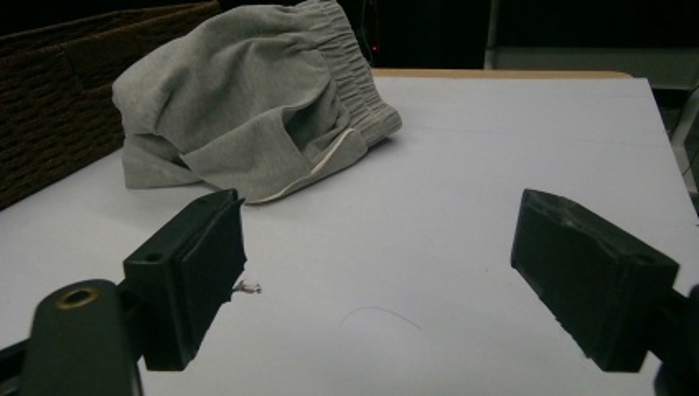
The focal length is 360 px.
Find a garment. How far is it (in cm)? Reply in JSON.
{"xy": [253, 109], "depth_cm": 30.3}
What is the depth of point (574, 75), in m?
0.453
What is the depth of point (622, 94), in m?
0.363
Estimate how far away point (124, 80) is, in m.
0.304
